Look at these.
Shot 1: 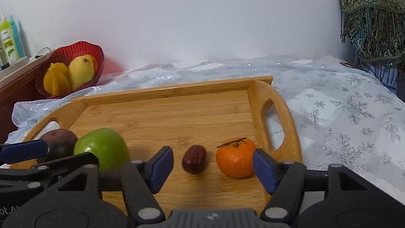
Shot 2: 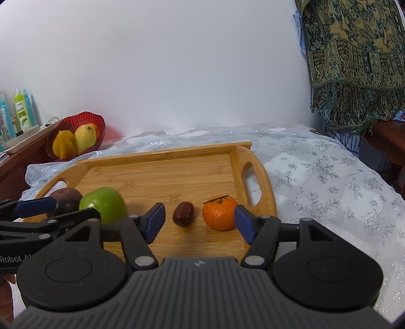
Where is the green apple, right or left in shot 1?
left
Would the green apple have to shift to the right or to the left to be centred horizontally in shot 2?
right
